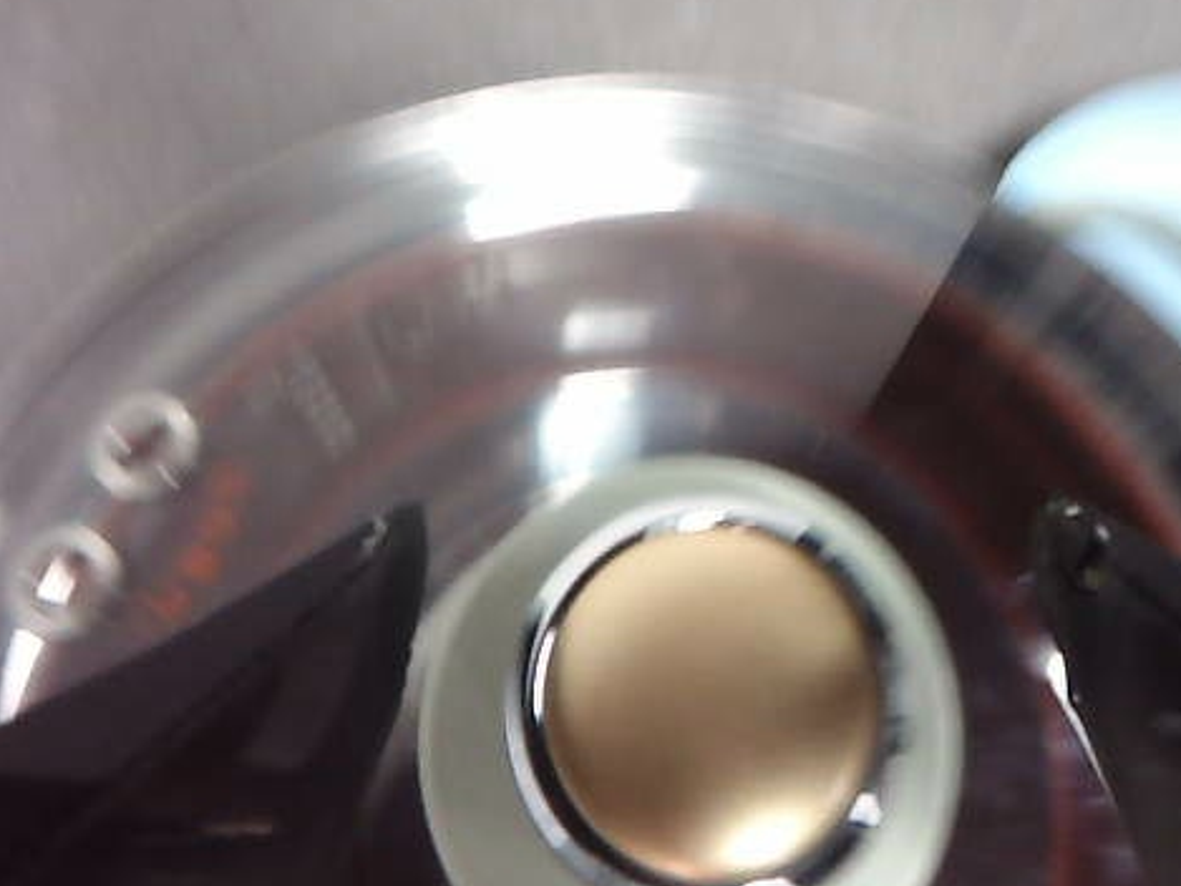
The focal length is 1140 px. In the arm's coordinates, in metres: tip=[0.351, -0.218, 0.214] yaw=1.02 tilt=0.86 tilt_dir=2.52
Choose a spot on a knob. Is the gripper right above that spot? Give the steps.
Knob: at (703, 695)
Where the gripper would land: (729, 553)
Error right in the picture: about -0.003 m
Error up in the picture: about -0.017 m
Picture right, in the arm's axes = (cos(yaw), sin(yaw)) = (cos(1.02), sin(1.02)) = (0.523, 0.852)
Picture up, in the arm's axes = (-sin(yaw), cos(yaw)) = (-0.852, 0.523)
Move = error right * picture right + error up * picture up = -0.003 * (0.523, 0.852) + (-0.017) * (-0.852, 0.523) = (0.013, -0.011) m
Goal = tip + move = (0.351, -0.218) + (0.013, -0.011) = (0.364, -0.229) m
Length of the move = sqrt(0.013^2 + (-0.011)^2) = 0.017 m
Lined up (within 0.02 m)? 0.017 < 0.02, so yes
